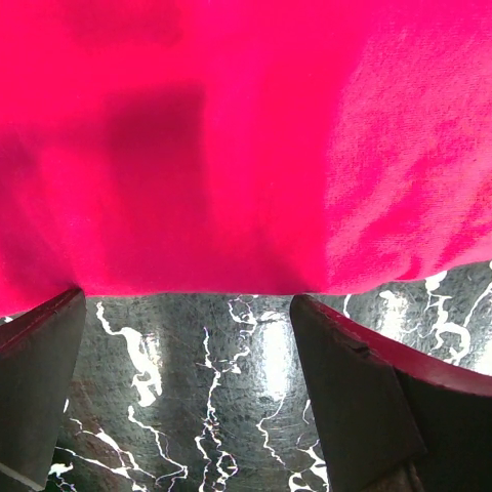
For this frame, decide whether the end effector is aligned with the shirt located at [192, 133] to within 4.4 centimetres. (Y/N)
N.
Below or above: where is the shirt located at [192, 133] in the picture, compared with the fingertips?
Above.
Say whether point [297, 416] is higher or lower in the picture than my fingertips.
Lower.
